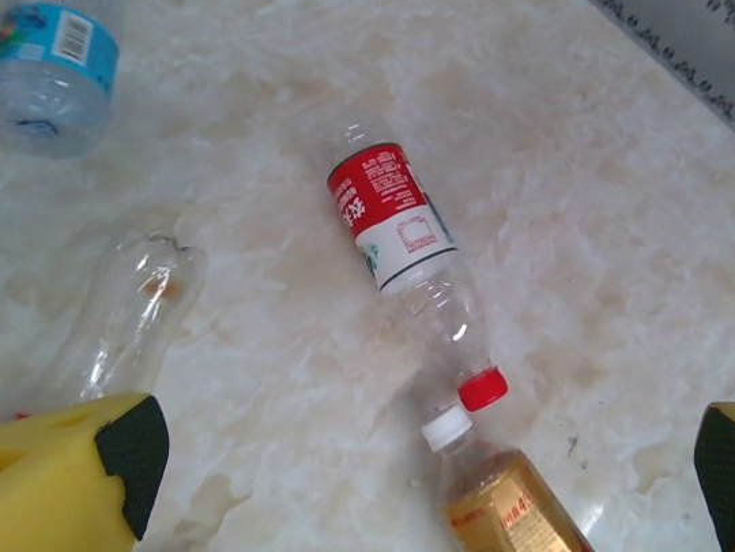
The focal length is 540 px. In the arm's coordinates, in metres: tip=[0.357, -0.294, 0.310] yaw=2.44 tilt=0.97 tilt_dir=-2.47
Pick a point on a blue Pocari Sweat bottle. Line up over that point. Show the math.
Blue Pocari Sweat bottle: at (61, 23)
Spot straight below the gripper: (309, 487)
Gap right in the image ≈ -0.197 m
Gap up in the image ≈ 0.271 m
Image right, in the arm's axes = (cos(yaw), sin(yaw)) = (cos(2.44), sin(2.44)) = (-0.764, 0.645)
Image up, in the arm's axes = (-sin(yaw), cos(yaw)) = (-0.645, -0.764)
Move = gap right × image right + gap up × image up = -0.197 × (-0.764, 0.645) + 0.271 × (-0.645, -0.764) = (-0.024, -0.334) m
Goal = tip + move = (0.357, -0.294) + (-0.024, -0.334) = (0.333, -0.628) m
Distance to move = √((-0.024)² + (-0.334)²) = 0.335 m
Lined up before moving (within 0.02 m)? 0.335 ≥ 0.02, so no
